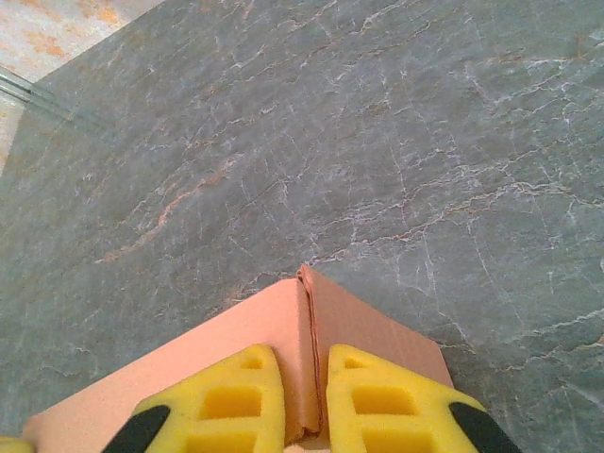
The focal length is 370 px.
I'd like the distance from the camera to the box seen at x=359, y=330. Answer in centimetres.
Estimated at 10.6 cm.
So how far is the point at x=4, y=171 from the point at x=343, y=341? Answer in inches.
Estimated: 27.6 in.
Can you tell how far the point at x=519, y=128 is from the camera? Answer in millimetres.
I'd estimate 175 mm.
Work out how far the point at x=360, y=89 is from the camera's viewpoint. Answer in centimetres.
Roughly 23.5 cm from the viewpoint.
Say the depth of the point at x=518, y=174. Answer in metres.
0.170 m, roughly.
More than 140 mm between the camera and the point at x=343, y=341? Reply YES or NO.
NO
